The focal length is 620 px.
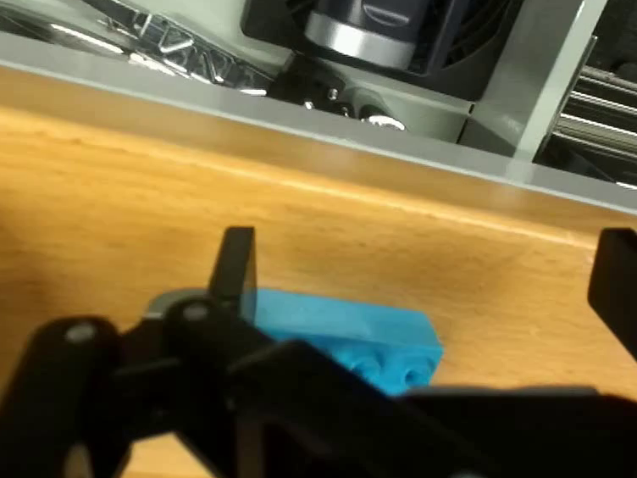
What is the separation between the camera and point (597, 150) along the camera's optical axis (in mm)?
381

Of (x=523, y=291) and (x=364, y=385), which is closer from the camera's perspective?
(x=364, y=385)

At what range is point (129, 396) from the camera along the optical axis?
11.1 centimetres

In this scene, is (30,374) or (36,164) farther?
(36,164)

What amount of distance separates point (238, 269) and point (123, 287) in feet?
0.19

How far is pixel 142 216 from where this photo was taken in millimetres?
168

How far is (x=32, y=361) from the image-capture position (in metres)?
0.10

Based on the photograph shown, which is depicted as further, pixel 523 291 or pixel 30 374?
pixel 523 291

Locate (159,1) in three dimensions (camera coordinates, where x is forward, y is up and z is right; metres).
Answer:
(0.301, 0.116, -0.078)

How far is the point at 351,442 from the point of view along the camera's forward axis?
0.08 metres

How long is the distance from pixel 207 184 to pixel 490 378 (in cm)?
11.9

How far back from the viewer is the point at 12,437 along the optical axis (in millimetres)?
83

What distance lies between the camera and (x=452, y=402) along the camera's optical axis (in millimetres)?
94

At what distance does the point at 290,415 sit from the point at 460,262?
0.381 ft

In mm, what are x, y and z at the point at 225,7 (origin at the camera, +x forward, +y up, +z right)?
(307, 116, -46)

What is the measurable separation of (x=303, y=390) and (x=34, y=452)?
3.6cm

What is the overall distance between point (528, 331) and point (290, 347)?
0.13 meters

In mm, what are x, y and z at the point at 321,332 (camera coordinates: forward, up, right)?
(174, -26, 1)

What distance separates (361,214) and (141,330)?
7.9 cm

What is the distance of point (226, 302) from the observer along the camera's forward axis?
124 mm

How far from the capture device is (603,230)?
6.19 inches
